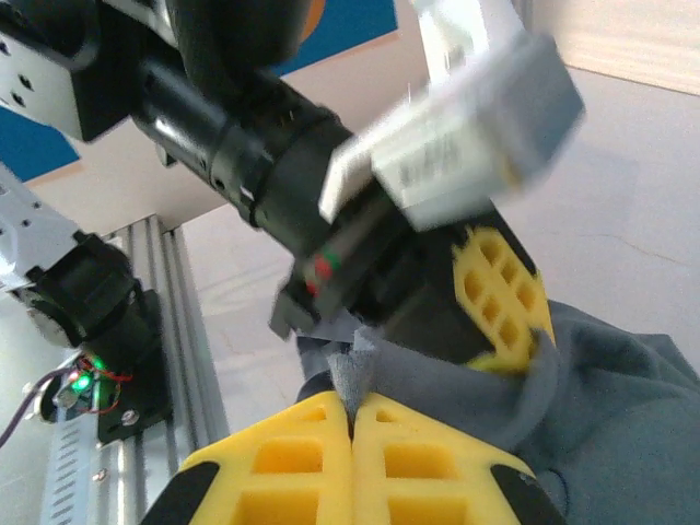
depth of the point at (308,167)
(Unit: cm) 15.9 cm.
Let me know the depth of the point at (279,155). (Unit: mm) 160 mm.
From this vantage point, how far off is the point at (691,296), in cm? 35.2 cm.
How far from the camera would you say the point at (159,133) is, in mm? 178 mm.
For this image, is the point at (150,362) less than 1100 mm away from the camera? Yes.
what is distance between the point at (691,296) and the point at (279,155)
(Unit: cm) 37.1 cm.
